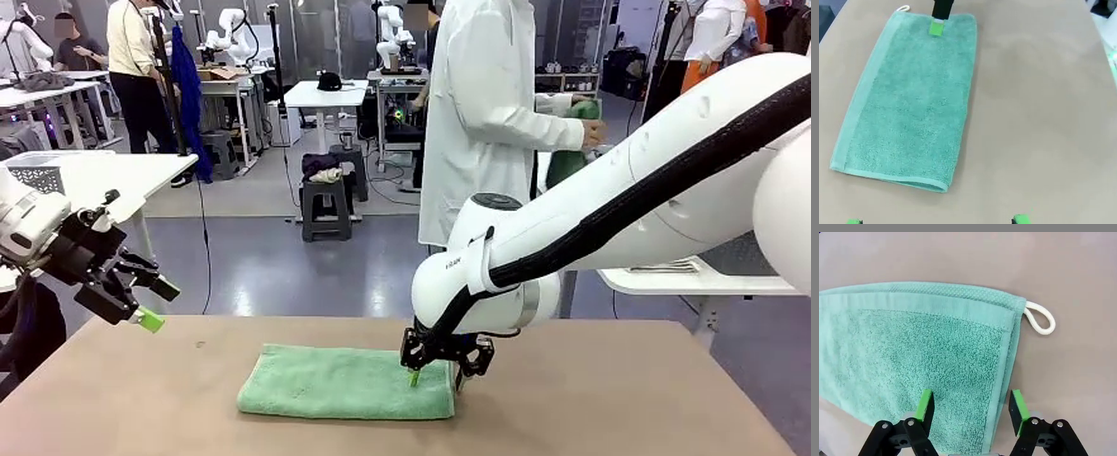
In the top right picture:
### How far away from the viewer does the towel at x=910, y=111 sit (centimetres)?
The camera is 39.0 centimetres from the towel at x=910, y=111.

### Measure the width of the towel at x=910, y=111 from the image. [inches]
Looks like 7.1 inches.

